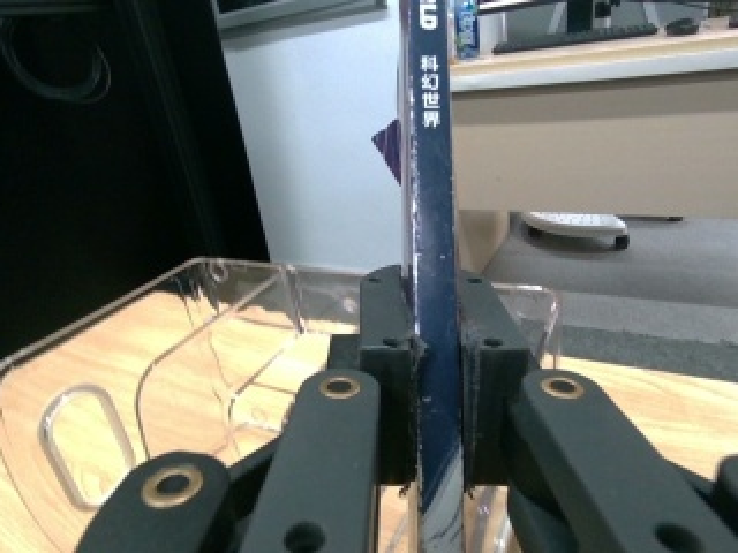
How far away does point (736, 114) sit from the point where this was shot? 1.09 m.
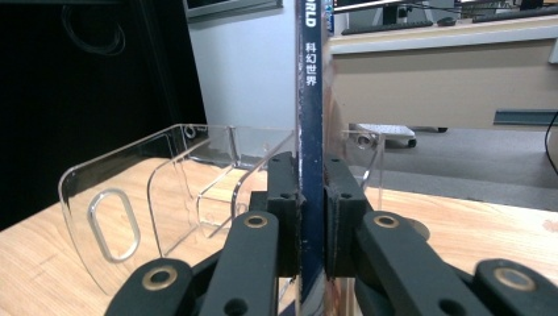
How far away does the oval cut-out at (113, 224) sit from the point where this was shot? 0.28 m.
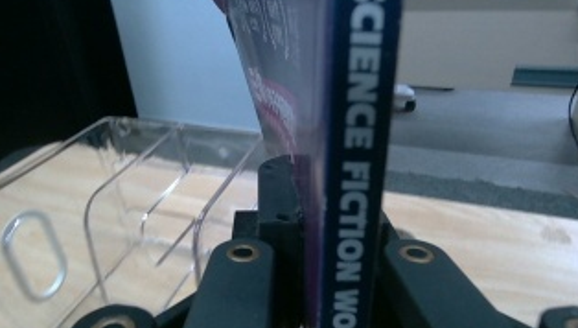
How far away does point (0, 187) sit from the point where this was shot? 0.26 m.
